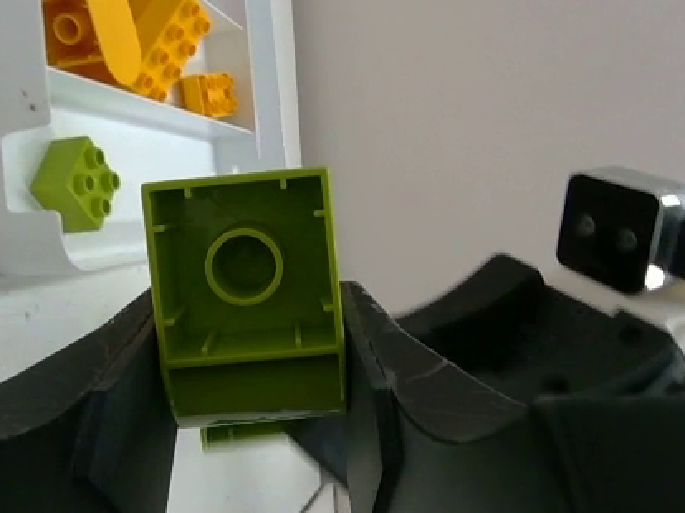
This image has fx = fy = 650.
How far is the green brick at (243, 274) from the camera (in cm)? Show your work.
True size ≈ 4.5 cm
Edges: (234, 176), (258, 418)
Size in the image = √((258 - 234)² + (418 - 176)²) = 243 px
Depth = focal length × true size / size in the image = 650 × 4.5 / 243 = 12.0 cm
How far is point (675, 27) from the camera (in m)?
0.77
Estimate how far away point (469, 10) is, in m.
0.83
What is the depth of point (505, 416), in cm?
7.0
